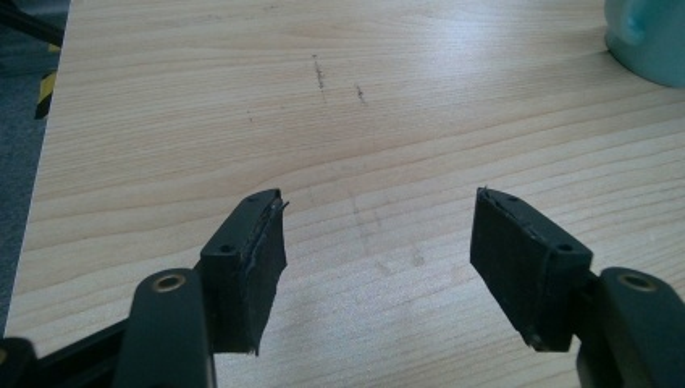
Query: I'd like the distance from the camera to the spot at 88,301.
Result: 0.14 meters
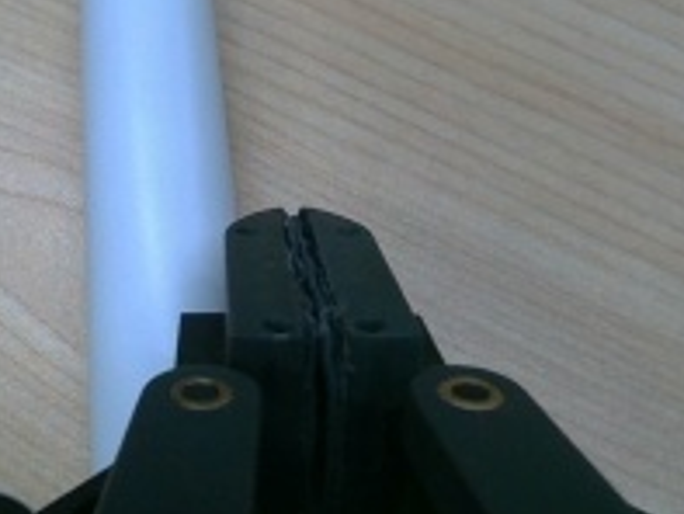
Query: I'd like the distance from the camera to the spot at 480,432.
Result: 0.07 meters
